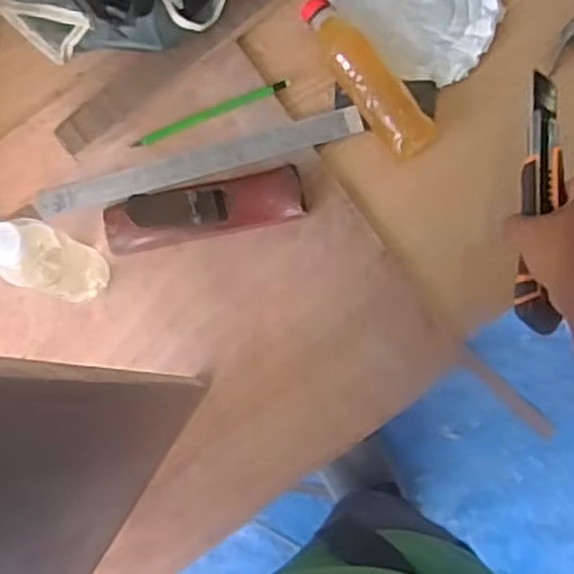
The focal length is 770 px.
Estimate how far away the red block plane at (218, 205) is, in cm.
74.2
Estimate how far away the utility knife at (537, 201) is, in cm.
68.4
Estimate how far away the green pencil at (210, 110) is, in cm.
77.6
